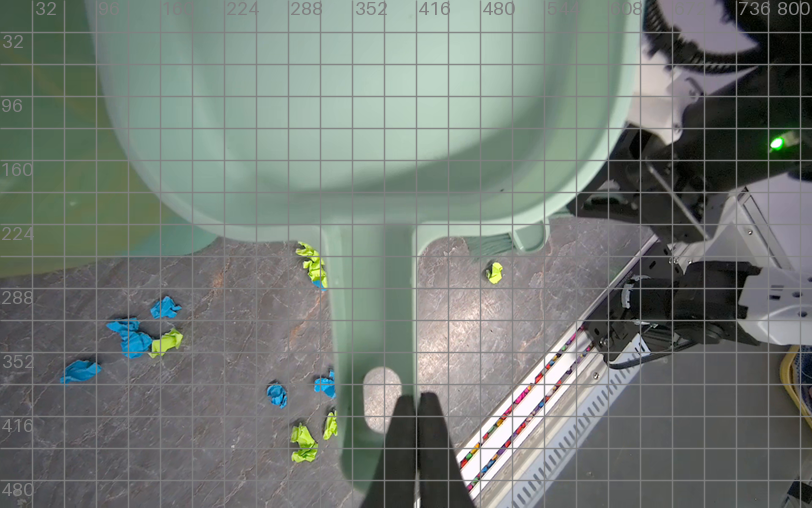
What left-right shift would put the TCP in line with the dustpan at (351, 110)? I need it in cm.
left 1.8 centimetres
